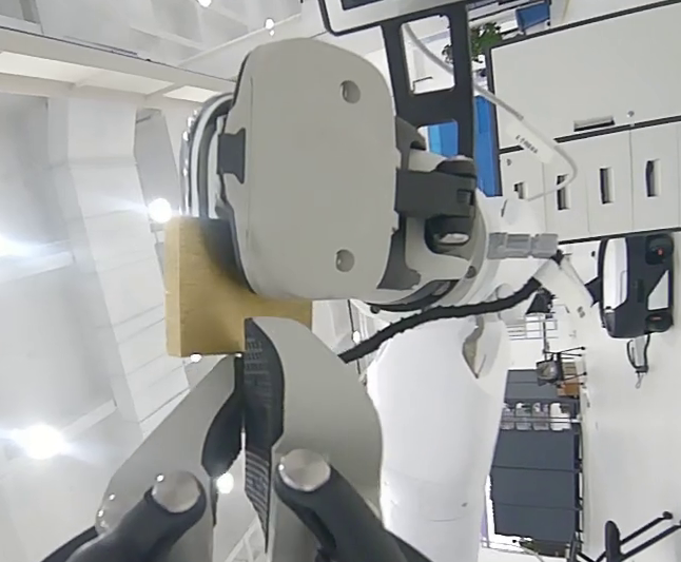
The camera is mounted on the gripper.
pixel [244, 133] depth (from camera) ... 112 mm
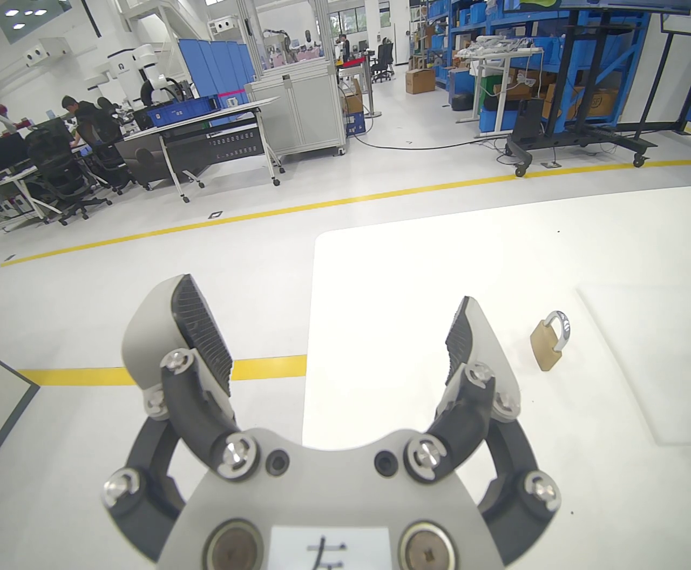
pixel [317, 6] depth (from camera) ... 2492 mm
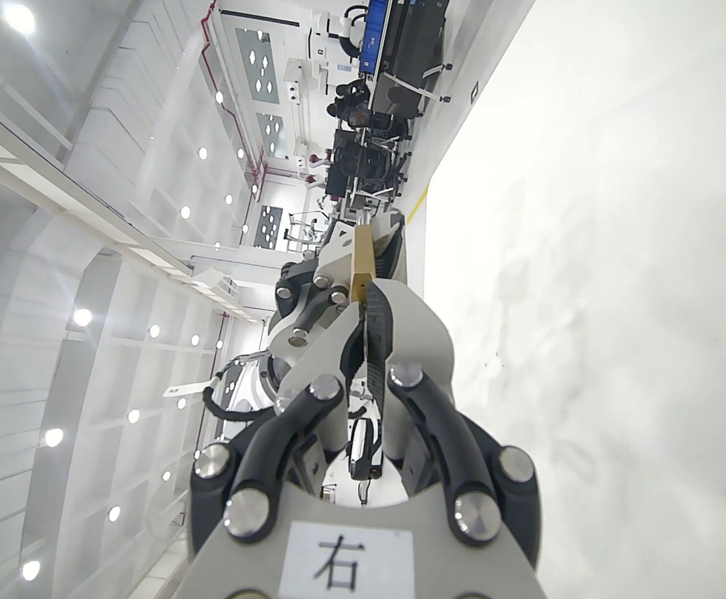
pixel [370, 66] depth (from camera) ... 2735 mm
